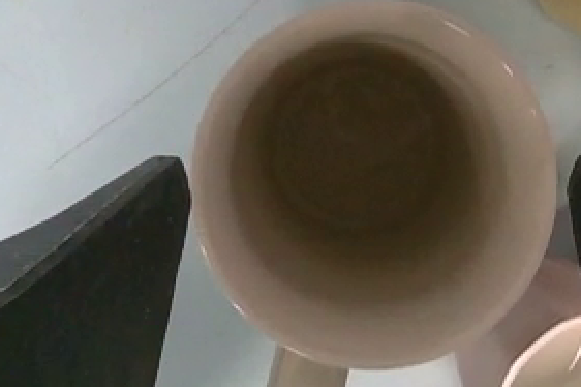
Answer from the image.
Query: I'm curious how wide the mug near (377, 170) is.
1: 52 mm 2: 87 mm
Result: 2: 87 mm
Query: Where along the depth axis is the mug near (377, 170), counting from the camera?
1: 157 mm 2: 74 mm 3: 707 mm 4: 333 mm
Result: 4: 333 mm
